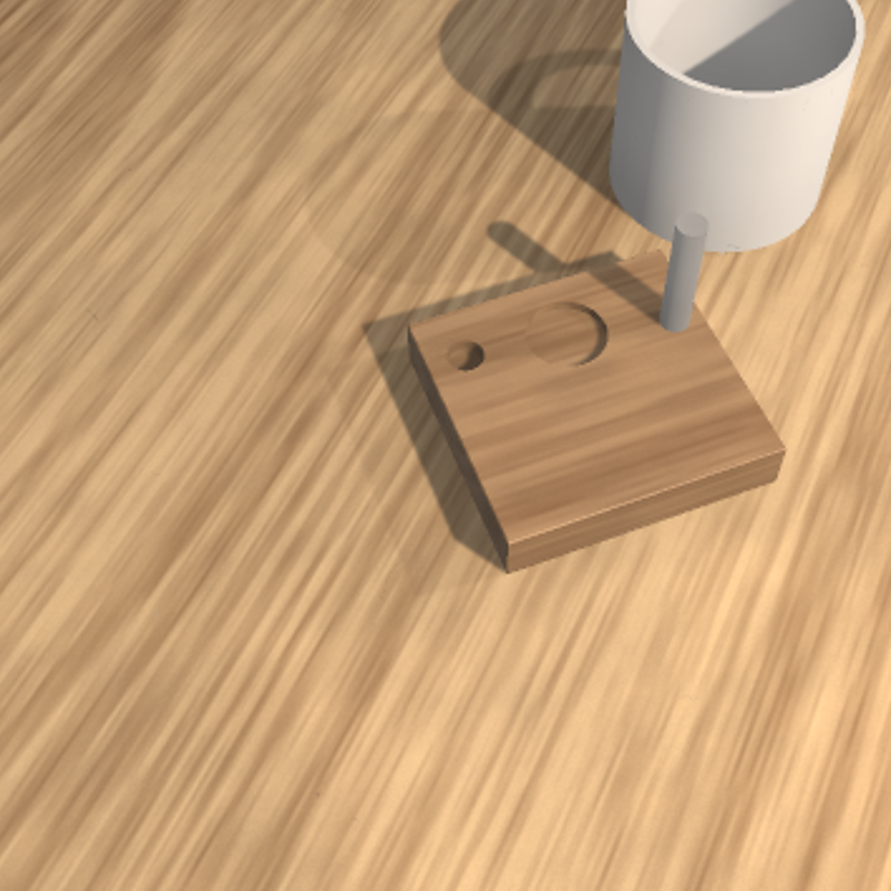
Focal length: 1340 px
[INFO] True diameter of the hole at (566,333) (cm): 2.9
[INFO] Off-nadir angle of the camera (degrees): 34
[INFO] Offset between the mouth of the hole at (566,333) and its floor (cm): 0.4
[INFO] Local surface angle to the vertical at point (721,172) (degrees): 0
